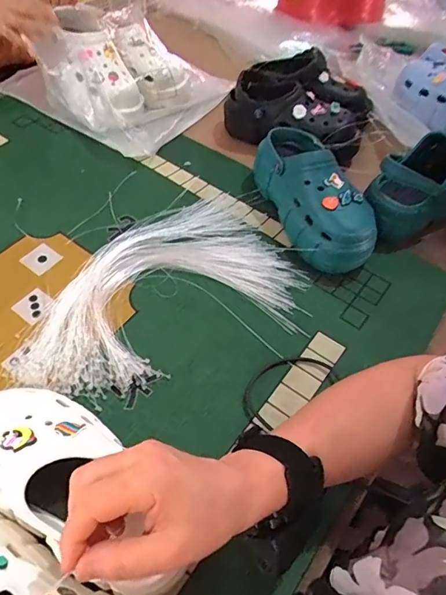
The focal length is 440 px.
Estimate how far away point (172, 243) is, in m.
0.568
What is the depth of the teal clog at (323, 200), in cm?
65.7
